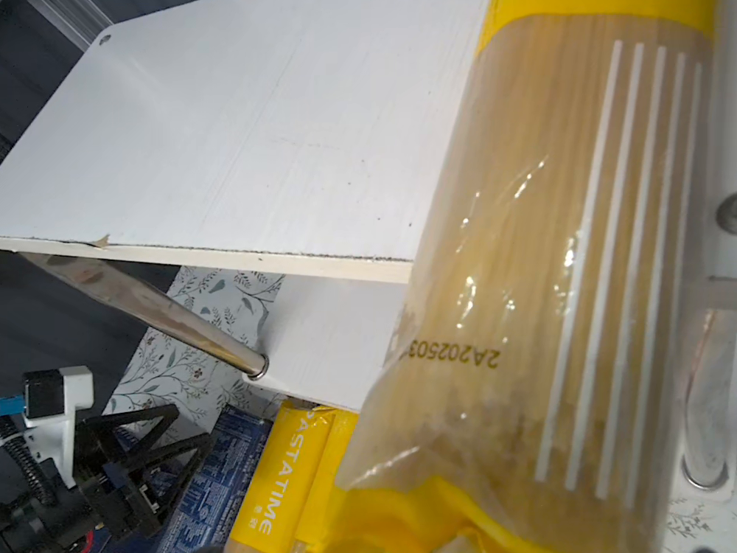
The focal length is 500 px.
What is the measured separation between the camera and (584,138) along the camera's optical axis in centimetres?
11.2

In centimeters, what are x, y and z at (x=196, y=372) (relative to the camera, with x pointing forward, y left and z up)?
(75.9, 23.5, -13.0)

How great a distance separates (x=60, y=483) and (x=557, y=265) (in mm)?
495

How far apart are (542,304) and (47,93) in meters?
0.87

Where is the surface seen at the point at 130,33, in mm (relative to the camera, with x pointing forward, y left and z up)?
(443, 182, 179)

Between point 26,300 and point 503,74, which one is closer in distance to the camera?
point 503,74

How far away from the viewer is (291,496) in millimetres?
540

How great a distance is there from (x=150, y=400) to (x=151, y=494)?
0.33 m

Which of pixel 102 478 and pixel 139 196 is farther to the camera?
pixel 102 478

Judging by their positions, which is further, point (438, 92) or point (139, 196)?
point (139, 196)

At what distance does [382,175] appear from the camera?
201mm

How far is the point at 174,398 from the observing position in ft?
2.48

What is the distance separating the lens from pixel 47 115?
441mm

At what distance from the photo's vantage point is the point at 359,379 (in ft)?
1.70

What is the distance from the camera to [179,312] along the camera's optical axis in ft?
1.67

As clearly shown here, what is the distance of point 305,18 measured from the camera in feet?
0.99

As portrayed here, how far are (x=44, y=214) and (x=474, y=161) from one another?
0.31m

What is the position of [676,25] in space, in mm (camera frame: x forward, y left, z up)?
(122, -82, 63)

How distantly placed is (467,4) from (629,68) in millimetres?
131

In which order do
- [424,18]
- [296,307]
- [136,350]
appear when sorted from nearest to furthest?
[424,18] < [296,307] < [136,350]

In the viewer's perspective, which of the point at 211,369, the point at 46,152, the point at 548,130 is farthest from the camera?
the point at 211,369

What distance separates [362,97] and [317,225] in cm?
6.6

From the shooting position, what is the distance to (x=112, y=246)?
0.29 meters
